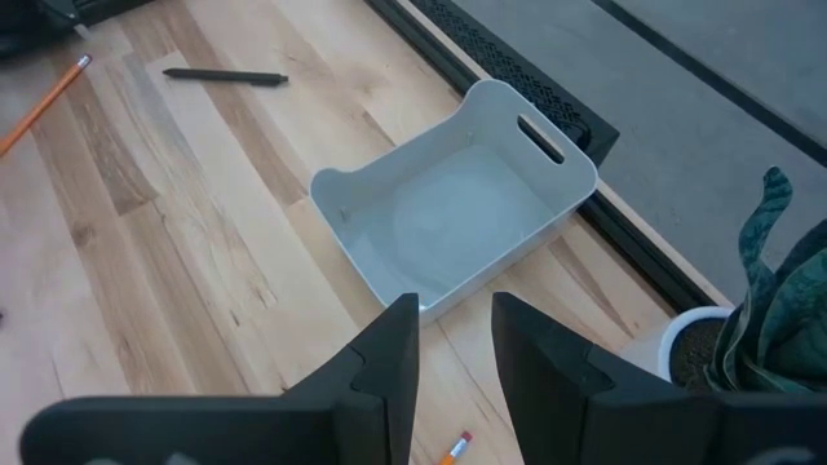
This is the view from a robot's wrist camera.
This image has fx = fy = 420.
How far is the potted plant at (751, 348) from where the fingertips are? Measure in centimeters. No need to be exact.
Estimated at 20cm.
